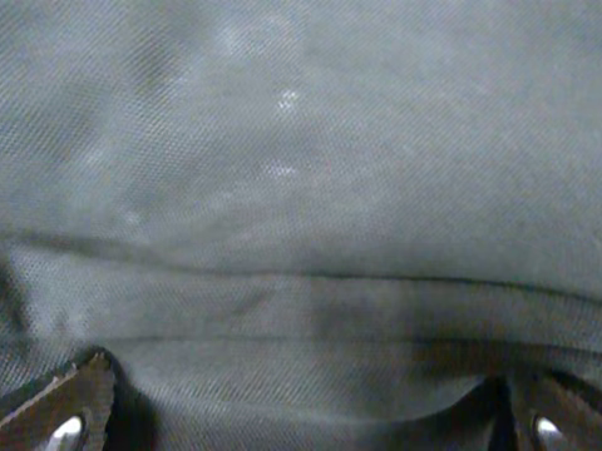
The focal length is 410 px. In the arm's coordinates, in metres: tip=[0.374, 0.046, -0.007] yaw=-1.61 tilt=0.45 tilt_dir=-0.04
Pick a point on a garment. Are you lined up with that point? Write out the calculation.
Garment: at (279, 194)
Where the gripper would land: (308, 361)
Gap right in the image ≈ -0.008 m
Gap up in the image ≈ 0.042 m
Image right, in the arm's axes = (cos(yaw), sin(yaw)) = (cos(-1.61), sin(-1.61)) = (-0.039, -0.999)
Image up, in the arm's axes = (-sin(yaw), cos(yaw)) = (0.999, -0.039)
Move = gap right · image right + gap up · image up = -0.008 · (-0.039, -0.999) + 0.042 · (0.999, -0.039) = (0.042, 0.006) m
Goal = tip + move = (0.374, 0.046) + (0.042, 0.006) = (0.416, 0.052) m
Length of the move = √(0.042² + 0.006²) = 0.042 m
Lined up (within 0.02 m)? 0.042 ≥ 0.02, so no
